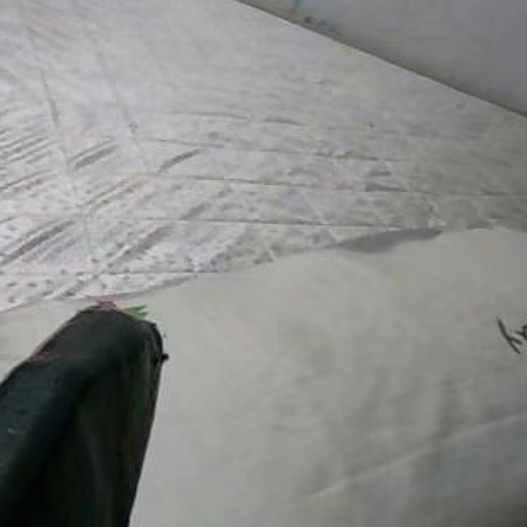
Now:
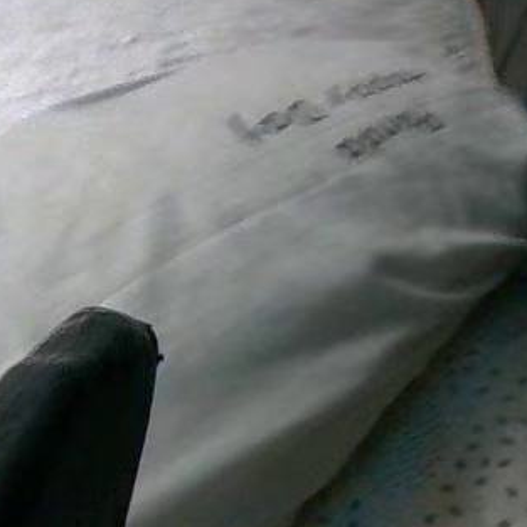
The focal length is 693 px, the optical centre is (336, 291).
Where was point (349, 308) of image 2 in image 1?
out of view
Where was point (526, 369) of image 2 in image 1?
out of view
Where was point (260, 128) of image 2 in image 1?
[517, 337]
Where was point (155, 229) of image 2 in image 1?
[441, 406]
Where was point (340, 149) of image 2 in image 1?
out of view
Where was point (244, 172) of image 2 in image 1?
[505, 374]
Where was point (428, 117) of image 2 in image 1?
out of view
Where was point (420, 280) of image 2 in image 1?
out of view
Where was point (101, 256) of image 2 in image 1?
[402, 417]
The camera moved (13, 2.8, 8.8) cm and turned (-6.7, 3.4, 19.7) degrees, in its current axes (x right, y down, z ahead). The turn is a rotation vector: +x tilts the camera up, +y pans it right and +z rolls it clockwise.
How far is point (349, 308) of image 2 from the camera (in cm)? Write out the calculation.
In image 1: out of view, so can't triangulate
Estimated depth ≈ 33.4 cm
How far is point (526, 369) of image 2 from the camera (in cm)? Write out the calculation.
In image 1: out of view, so can't triangulate
Estimated depth ≈ 47.0 cm
